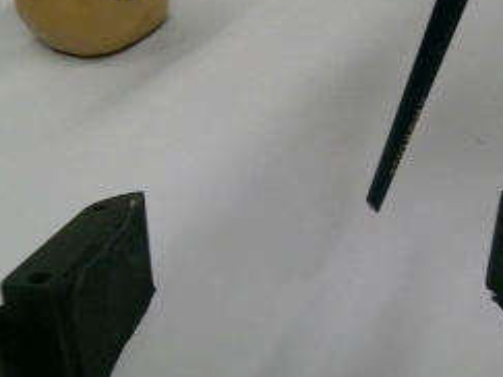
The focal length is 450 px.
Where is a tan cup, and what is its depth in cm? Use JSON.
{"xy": [90, 9], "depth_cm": 22.8}
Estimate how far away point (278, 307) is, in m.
0.155
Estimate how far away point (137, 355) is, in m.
0.141
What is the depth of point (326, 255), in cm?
17.0
